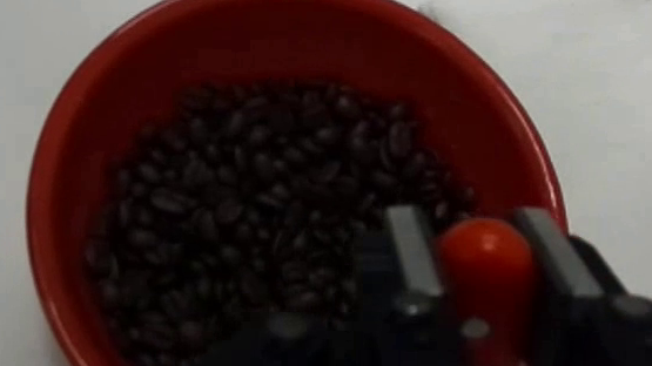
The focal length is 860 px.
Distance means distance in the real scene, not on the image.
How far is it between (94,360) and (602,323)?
13.4 cm

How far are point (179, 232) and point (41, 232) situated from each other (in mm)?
51

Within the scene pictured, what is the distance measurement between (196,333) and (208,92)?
3.26 inches

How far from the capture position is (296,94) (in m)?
0.296

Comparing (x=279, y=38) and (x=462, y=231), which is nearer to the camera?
(x=462, y=231)

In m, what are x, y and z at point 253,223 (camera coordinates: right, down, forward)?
(-0.024, 0.013, 0.277)

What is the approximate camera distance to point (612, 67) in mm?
344

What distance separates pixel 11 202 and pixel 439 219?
5.65 inches

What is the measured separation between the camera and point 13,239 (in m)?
0.282

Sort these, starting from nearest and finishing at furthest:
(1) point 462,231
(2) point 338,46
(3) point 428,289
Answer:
(3) point 428,289, (1) point 462,231, (2) point 338,46

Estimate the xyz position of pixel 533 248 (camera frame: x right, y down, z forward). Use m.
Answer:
(0.038, 0.012, 0.159)

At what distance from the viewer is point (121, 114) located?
267 mm

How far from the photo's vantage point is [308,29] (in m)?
0.289

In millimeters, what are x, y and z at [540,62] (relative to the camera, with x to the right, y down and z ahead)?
(84, -47, 338)

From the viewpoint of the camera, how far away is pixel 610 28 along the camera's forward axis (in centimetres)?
35.0

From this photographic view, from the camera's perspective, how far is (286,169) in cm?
29.0

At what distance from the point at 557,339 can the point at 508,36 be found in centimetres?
20.9

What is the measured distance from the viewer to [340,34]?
11.46 inches

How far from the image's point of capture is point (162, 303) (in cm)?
25.5

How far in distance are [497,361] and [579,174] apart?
0.604 feet

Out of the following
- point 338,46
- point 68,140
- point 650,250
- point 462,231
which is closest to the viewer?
point 462,231
